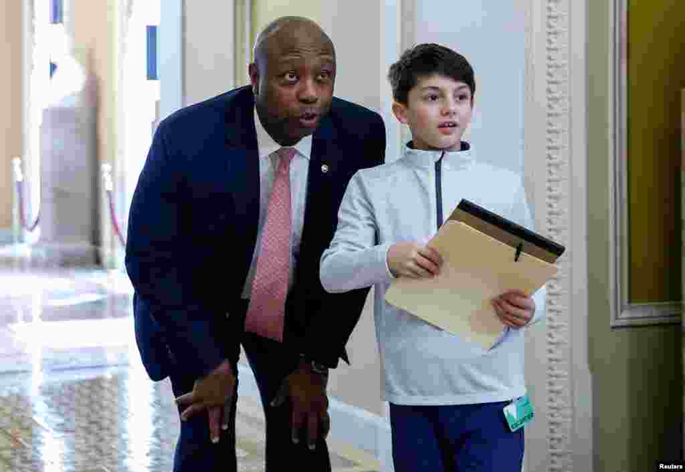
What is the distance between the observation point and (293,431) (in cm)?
300

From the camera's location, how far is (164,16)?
691 cm

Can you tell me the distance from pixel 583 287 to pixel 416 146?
171 cm

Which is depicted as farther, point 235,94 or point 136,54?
point 136,54

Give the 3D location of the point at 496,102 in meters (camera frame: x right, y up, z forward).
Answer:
(0.54, 0.47, 4.36)

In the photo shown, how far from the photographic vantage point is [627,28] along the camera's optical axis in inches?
173

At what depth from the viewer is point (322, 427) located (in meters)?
3.04

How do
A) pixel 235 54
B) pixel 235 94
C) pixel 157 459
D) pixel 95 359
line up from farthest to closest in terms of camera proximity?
pixel 95 359, pixel 235 54, pixel 157 459, pixel 235 94

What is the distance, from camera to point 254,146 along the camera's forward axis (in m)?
2.85

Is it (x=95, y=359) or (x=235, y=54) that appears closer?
(x=235, y=54)

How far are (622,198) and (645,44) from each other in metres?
0.55

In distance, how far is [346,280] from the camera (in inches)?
105

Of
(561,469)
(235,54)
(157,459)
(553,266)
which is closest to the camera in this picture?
(553,266)

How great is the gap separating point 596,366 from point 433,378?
6.07 ft

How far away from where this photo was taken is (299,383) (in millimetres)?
2982

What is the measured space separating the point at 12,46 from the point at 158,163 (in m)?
17.2

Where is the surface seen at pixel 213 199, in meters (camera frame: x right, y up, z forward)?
(-0.30, 0.08, 2.85)

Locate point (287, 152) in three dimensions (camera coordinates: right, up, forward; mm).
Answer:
(-128, 193, 2885)

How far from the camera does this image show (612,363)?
4480 mm

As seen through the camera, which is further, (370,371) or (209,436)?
(370,371)

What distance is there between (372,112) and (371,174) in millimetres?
264

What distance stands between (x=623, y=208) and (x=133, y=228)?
7.00ft

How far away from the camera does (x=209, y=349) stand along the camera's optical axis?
286cm
